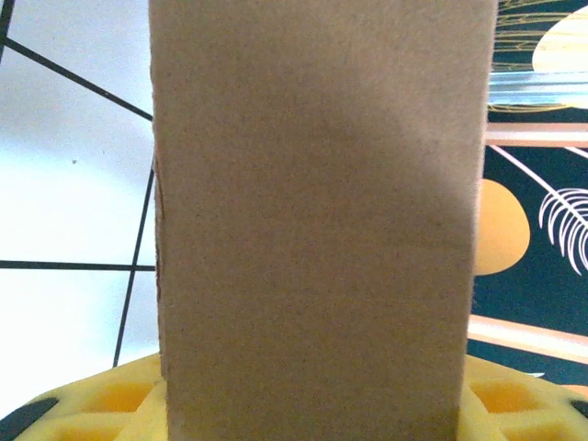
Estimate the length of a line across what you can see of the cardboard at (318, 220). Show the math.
True size ≈ 4.9 cm
Endpoints: (157, 220), (474, 220)
Size in the image = 474 − 157 = 317 px
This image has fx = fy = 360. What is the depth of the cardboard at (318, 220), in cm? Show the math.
Depth = focal length × true size ÷ size in the image = 360 × 4.9 ÷ 317 = 5.6 cm
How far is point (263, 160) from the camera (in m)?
0.055
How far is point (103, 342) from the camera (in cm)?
22.9
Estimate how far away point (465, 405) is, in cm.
6.0
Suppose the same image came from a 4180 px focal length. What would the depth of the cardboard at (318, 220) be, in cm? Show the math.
Depth = focal length × true size ÷ size in the image = 4180 × 4.9 ÷ 317 = 64.6 cm
